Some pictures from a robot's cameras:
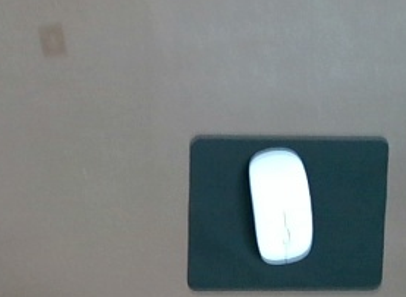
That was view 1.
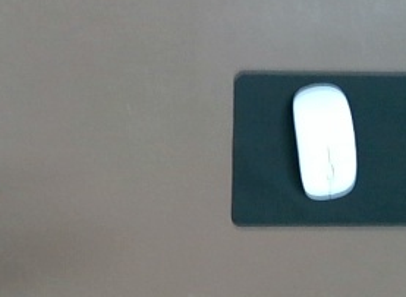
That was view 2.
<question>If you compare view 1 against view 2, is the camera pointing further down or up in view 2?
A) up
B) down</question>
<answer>B) down</answer>
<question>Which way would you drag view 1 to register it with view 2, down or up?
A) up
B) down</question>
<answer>A) up</answer>
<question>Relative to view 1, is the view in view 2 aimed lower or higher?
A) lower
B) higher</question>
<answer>A) lower</answer>
